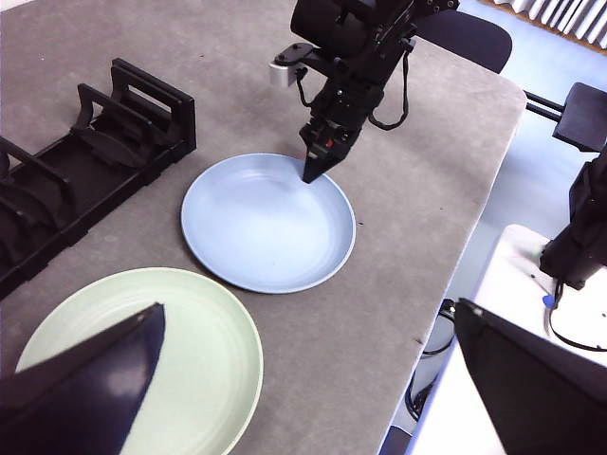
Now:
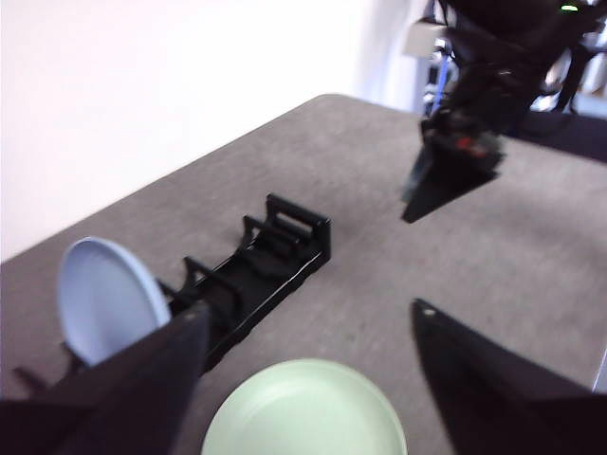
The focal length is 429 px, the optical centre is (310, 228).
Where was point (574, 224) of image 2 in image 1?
[451, 127]
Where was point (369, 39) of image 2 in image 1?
out of view
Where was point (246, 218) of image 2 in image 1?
[81, 87]
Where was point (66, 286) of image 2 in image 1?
out of view
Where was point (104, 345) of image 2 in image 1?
out of view
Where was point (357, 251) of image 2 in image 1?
[227, 142]
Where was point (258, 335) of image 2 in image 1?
[97, 236]
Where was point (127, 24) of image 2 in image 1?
out of view
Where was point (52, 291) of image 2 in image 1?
out of view
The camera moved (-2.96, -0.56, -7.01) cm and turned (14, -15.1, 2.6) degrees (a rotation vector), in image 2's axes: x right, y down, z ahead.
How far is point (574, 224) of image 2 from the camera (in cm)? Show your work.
Same point in image 1: (451, 127)
Lens distortion: small
Without the rotation = (451, 127) rotated by (-14, 15.1, -2.6) degrees = (582, 218)
Disparity in x = 582 − 574 = 8 px, too small to triangulate
Estimated depth ≈ 71.2 cm
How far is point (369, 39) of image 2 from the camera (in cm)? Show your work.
Same point in image 1: out of view, so can't triangulate
Estimated depth ≈ 129.1 cm
